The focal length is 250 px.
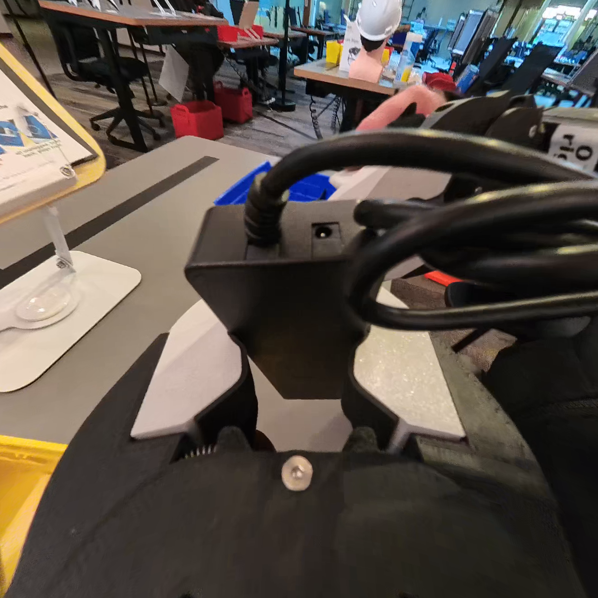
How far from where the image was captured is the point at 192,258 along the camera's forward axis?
0.062m

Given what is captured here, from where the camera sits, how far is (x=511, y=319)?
5.2cm

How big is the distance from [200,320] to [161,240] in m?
0.485

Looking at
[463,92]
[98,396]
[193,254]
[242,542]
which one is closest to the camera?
[242,542]

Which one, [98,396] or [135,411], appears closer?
[135,411]

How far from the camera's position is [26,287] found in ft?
1.274

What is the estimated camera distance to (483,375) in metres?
0.355

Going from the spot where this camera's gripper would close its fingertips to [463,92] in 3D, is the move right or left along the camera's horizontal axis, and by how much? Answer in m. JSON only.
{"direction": "right", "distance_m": 1.114}

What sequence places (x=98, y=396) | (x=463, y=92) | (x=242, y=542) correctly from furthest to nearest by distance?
(x=463, y=92), (x=98, y=396), (x=242, y=542)

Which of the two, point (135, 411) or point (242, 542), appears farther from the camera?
point (135, 411)

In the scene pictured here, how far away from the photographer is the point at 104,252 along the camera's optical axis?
462 millimetres

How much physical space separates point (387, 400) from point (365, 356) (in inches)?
0.63

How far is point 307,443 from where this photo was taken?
295 mm

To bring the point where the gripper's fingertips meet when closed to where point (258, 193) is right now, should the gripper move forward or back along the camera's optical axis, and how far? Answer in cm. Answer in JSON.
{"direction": "back", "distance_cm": 9.0}

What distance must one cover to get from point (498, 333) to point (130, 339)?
166.0cm

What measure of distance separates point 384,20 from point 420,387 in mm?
1844

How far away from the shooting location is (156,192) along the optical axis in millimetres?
611

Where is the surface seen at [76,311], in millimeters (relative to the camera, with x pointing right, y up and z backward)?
(-329, -19, -372)

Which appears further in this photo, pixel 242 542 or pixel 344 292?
pixel 344 292

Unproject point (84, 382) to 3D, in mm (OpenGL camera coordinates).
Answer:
(-267, -104, -313)

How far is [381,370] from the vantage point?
7.5 cm

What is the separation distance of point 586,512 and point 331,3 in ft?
23.891

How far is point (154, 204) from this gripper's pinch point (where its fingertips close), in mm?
586

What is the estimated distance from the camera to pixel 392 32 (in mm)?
1281

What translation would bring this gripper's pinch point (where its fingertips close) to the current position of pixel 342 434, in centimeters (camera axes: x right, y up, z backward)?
(5.2, -17.5, -16.2)

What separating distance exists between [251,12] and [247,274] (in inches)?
163.93

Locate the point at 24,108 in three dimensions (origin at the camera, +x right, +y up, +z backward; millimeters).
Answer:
(-323, 225, -296)
